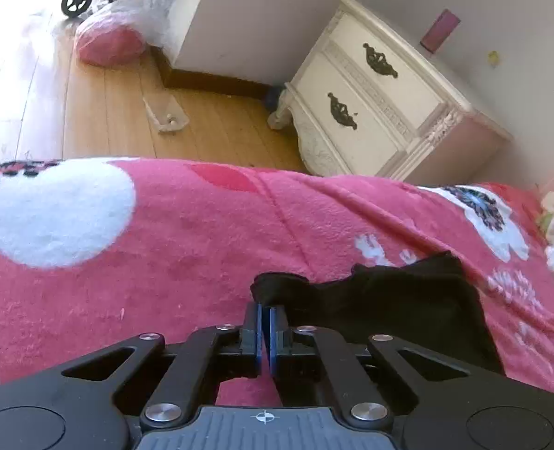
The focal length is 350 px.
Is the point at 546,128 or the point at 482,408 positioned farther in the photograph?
the point at 546,128

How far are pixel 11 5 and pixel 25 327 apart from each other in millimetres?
1775

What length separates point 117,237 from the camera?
0.557ft

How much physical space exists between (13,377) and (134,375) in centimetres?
8.8

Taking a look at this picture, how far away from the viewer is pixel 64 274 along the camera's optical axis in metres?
0.144

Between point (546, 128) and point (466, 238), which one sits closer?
point (466, 238)

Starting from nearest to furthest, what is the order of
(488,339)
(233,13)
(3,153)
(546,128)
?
(488,339), (3,153), (546,128), (233,13)

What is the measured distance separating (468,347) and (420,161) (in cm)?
59.3

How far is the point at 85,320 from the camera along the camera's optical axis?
0.451 feet

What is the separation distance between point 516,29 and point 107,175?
47.63 inches

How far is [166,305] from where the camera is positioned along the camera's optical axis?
16.3cm

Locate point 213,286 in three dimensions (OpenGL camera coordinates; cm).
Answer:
(-3.4, -3.3, -18.2)

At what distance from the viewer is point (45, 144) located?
28.72 inches

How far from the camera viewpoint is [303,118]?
104.8 cm

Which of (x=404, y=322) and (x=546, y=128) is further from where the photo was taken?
(x=546, y=128)

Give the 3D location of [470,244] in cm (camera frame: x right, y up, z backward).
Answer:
(22.5, -2.2, -36.1)

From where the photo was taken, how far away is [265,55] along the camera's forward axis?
1.125 metres

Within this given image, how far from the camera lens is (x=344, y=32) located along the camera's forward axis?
2.857 feet

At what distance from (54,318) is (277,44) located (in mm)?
1185

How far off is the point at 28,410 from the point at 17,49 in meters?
1.372

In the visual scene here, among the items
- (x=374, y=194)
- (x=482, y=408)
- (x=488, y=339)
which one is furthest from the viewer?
(x=374, y=194)

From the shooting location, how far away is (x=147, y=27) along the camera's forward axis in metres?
1.007

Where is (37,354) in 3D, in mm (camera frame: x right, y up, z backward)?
(-102, -55, -117)
